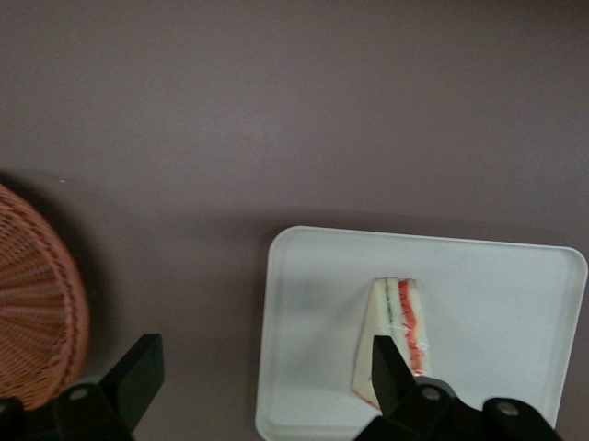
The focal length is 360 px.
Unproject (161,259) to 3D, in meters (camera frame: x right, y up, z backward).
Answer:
(-0.147, -0.037, -0.386)

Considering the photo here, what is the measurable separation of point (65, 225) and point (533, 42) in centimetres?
53.5

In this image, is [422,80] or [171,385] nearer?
[422,80]

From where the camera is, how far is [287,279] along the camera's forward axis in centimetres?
39.9

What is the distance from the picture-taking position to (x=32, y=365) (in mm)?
373

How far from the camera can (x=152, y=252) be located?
1.259 feet

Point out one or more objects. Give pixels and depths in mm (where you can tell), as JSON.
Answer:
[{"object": "tray", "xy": [313, 349], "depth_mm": 415}, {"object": "sandwich", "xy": [397, 336]}, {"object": "basket", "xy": [41, 321], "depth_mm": 370}]

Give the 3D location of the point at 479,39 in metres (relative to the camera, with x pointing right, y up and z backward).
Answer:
(0.194, 0.198, -0.378)

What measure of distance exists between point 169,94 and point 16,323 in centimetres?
28.8

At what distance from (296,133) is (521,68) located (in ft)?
0.838

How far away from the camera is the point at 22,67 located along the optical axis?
348 millimetres

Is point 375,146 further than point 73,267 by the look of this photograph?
Yes

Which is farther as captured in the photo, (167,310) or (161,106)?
(167,310)

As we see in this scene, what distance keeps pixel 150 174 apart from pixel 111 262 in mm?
104

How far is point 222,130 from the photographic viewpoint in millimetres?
372

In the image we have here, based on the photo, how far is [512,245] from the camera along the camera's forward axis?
0.415 m

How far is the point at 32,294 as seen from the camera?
0.366 meters

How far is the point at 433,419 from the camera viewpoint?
92 mm
